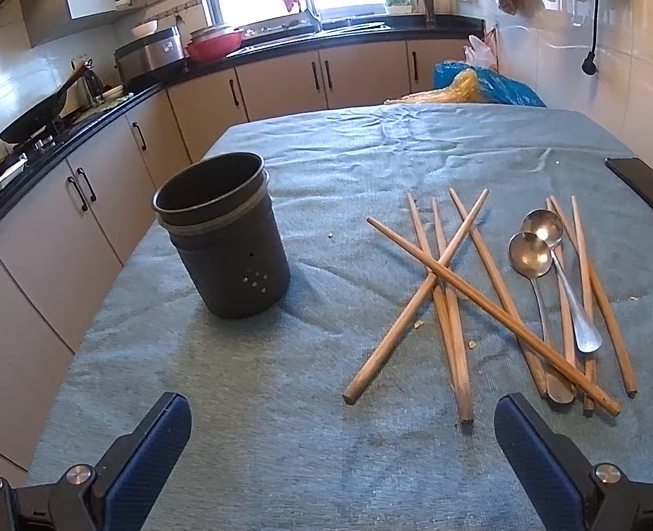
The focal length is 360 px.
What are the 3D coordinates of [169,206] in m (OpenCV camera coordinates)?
(-0.112, -0.043, 0.239)

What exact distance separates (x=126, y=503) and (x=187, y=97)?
174.8cm

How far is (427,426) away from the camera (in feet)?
0.587

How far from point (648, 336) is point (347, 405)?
0.754 feet

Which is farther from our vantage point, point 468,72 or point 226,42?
point 226,42

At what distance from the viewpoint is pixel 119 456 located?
69 mm

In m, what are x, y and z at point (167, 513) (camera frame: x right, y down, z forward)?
(-0.093, 0.138, 0.154)

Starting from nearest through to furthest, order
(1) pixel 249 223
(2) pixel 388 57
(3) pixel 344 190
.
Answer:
1. (1) pixel 249 223
2. (3) pixel 344 190
3. (2) pixel 388 57

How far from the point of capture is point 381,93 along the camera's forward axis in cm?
143.5

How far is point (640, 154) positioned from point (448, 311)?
0.635m

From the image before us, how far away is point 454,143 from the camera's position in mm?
449

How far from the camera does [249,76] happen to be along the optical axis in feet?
4.620

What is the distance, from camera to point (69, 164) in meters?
0.881

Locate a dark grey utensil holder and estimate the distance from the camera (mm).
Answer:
(224, 239), 220 mm

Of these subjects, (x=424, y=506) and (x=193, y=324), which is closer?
(x=424, y=506)

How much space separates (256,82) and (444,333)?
1529 mm

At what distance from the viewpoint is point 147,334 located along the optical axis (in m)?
0.266

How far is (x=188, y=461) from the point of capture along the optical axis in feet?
0.591
